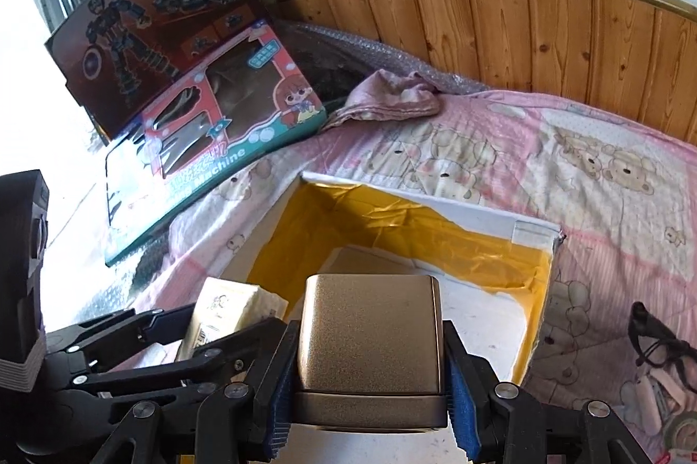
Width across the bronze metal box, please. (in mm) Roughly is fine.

45 mm

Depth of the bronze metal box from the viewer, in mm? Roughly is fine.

99 mm

